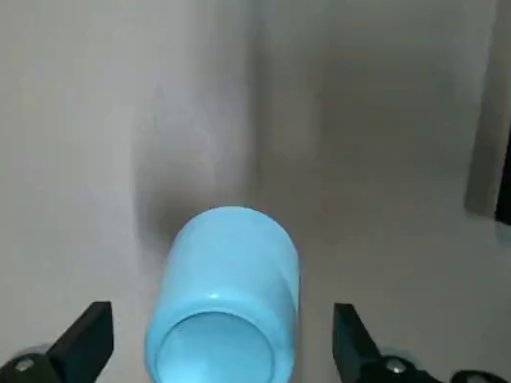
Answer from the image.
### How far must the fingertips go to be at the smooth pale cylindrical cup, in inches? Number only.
1.2

